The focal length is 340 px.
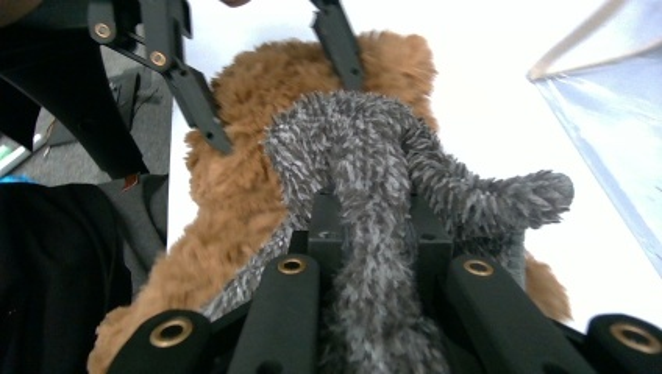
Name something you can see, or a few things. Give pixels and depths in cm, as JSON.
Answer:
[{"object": "brown toy", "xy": [234, 187], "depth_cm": 15.3}]

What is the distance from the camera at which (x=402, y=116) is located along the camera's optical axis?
136mm

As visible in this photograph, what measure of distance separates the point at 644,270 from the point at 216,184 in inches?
9.54

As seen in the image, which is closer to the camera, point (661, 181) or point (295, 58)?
point (295, 58)

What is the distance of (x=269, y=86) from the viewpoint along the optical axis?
0.544 ft

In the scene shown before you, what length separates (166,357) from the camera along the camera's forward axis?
2.08 inches

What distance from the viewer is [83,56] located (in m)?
0.354

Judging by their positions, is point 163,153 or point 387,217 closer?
point 387,217

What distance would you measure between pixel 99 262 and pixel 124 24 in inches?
9.81

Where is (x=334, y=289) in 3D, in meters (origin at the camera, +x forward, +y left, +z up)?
(0.076, -0.001, -0.023)

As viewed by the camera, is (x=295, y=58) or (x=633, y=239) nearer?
(x=295, y=58)

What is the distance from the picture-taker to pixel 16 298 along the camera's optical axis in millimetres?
244

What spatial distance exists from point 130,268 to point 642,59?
478mm

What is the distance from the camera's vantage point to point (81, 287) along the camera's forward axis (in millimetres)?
279

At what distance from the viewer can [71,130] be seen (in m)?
0.426

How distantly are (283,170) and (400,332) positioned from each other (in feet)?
0.232

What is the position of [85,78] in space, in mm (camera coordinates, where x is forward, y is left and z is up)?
(376, 274, 121)

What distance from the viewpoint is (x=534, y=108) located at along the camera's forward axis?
0.262 metres
